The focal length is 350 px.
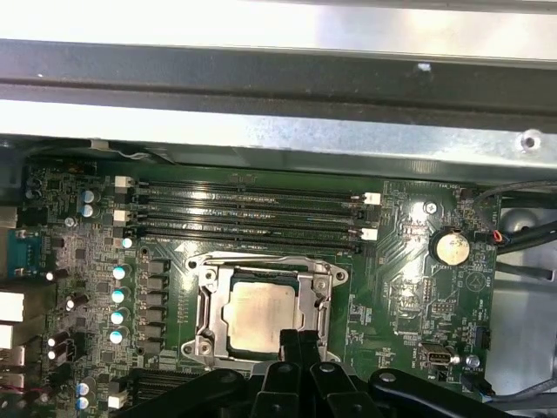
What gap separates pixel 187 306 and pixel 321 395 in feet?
0.461

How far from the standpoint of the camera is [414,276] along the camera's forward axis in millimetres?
216

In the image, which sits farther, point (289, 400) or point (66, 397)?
point (66, 397)

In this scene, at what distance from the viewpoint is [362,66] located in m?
0.067

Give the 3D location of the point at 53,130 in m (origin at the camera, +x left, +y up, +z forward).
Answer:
(0.046, 0.017, 0.070)

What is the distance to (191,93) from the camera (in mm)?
69

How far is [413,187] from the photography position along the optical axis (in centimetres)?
21.4

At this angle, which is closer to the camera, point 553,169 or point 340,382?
point 553,169

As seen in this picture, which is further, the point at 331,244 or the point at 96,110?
the point at 331,244

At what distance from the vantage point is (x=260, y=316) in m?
0.212

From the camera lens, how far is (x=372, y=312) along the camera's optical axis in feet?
0.714

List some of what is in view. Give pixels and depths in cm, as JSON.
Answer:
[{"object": "cpu cover", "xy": [321, 292], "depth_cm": 21.3}]

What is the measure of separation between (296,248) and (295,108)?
0.155 m

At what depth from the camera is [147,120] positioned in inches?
2.72

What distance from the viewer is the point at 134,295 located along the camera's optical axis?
0.223 meters

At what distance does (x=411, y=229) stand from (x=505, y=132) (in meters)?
0.155

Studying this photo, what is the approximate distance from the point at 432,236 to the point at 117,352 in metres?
0.216

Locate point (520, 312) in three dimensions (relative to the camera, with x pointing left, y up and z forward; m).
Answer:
(-0.163, -0.066, 0.228)
